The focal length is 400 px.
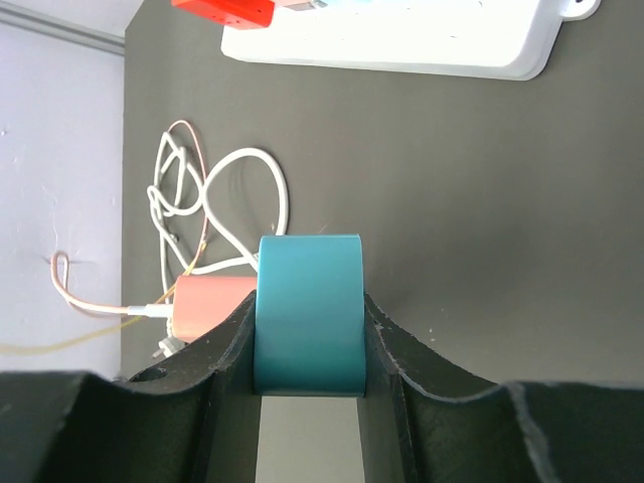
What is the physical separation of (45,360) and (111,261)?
23.3cm

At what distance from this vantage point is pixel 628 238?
154 mm

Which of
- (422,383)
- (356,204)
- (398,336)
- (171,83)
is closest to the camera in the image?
(422,383)

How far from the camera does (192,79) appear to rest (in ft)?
1.665

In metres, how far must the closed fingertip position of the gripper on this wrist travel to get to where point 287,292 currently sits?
0.039

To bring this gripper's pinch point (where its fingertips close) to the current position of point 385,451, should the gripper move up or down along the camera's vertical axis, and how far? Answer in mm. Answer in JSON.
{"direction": "down", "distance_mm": 23}

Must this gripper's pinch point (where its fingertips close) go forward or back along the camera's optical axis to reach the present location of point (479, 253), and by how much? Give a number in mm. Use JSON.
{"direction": "forward", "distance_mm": 54}

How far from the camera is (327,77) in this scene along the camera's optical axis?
0.978 feet

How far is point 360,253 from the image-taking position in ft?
0.383

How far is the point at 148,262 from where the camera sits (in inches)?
25.96

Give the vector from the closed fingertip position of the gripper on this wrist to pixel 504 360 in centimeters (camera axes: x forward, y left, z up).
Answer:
(4.3, -9.3, -3.7)

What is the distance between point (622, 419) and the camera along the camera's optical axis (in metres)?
0.032

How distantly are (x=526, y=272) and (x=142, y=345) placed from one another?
2.231 feet

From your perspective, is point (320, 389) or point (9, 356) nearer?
point (320, 389)

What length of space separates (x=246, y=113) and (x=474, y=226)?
0.907 ft

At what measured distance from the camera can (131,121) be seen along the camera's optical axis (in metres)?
0.755

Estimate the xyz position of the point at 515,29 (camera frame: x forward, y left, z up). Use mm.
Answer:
(161, -80, 89)

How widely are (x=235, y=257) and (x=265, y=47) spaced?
0.202 m

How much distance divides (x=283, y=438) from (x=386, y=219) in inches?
8.66

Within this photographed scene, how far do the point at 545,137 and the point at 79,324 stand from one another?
0.922m

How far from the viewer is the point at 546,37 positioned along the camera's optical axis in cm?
16.6

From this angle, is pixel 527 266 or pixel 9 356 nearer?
pixel 527 266

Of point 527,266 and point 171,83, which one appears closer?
point 527,266

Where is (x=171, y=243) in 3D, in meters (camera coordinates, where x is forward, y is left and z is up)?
(0.544, 0.208, 0.003)

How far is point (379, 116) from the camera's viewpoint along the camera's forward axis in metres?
0.257

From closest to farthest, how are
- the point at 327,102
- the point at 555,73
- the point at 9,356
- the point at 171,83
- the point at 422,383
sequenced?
1. the point at 422,383
2. the point at 555,73
3. the point at 327,102
4. the point at 171,83
5. the point at 9,356

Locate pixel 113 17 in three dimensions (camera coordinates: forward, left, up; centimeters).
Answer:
(75.2, 40.3, 43.9)
